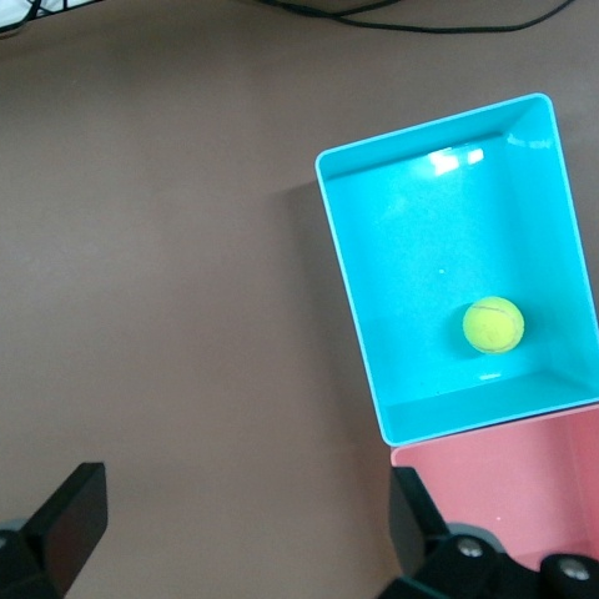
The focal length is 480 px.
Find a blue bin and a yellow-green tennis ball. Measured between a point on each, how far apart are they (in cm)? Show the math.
Blue bin: pixel (451, 212), depth ~ 57.5 cm
Yellow-green tennis ball: pixel (493, 318), depth ~ 53.7 cm
Gap in the image plane ~ 13.0 cm
Depth gap = 57.5 - 53.7 = 3.8 cm
Distance = sqrt(gap in the image plane**2 + depth gap**2) = sqrt(13.0**2 + 3.8**2) = 13.5 cm
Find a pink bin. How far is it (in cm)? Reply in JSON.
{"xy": [543, 481], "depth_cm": 59.3}
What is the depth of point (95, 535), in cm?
14.3
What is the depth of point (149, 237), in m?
0.599
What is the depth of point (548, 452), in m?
0.589
